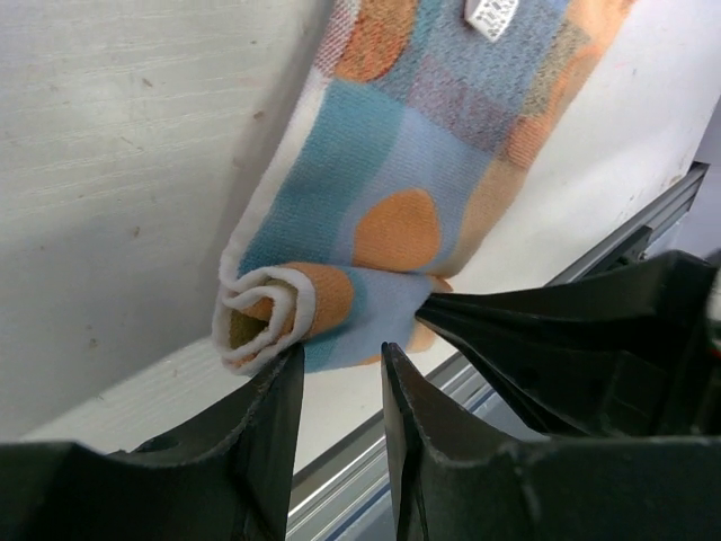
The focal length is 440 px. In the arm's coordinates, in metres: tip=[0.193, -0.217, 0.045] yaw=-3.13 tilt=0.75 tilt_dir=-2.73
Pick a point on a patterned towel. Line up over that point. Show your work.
Patterned towel: pixel (424, 118)
Spot straight below the gripper: (334, 339)
Error right in the image ≈ 0.050 m
Error up in the image ≈ 0.063 m
Image right, in the arm's axes = (cos(yaw), sin(yaw)) = (cos(-3.13), sin(-3.13)) = (-1.000, -0.012)
Image up, in the arm's axes = (-sin(yaw), cos(yaw)) = (0.012, -1.000)
Move = error right · image right + error up · image up = 0.050 · (-1.000, -0.012) + 0.063 · (0.012, -1.000) = (-0.049, -0.064) m
Target = tip + move = (0.193, -0.217) + (-0.049, -0.064) = (0.144, -0.281) m
Distance to move = √((-0.049)² + (-0.064)²) = 0.081 m
Already lined up (within 0.02 m)? 0.081 ≥ 0.02, so no
